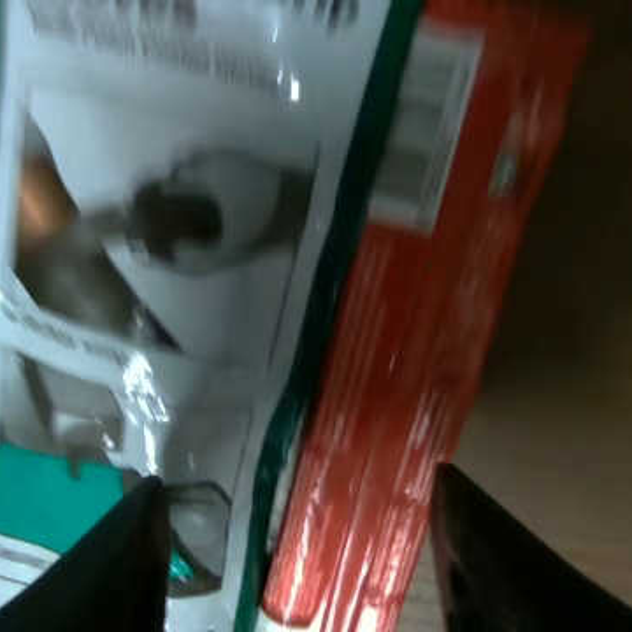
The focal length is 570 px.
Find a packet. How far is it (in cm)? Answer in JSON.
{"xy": [495, 55], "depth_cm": 9.0}
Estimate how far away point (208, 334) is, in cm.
9.5
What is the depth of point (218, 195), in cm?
9.2
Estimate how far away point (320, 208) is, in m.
0.09
